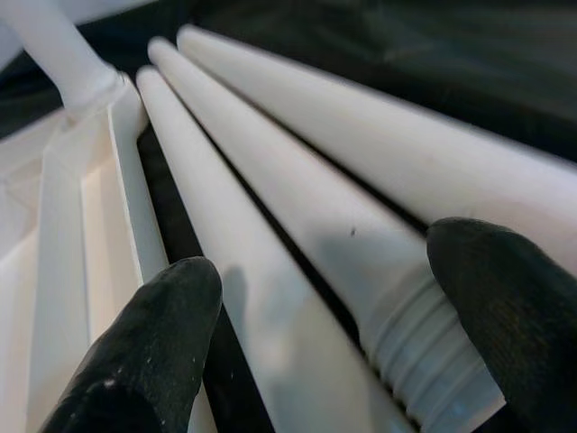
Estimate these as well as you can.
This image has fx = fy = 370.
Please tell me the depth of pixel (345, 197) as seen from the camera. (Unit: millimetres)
146 millimetres.
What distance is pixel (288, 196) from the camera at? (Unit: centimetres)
16.5 centimetres.
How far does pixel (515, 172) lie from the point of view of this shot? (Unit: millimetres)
112 millimetres.
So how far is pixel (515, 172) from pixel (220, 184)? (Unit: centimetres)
13.5 centimetres.
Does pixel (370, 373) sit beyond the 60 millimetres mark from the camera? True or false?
True.
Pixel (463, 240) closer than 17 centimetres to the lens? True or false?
True.
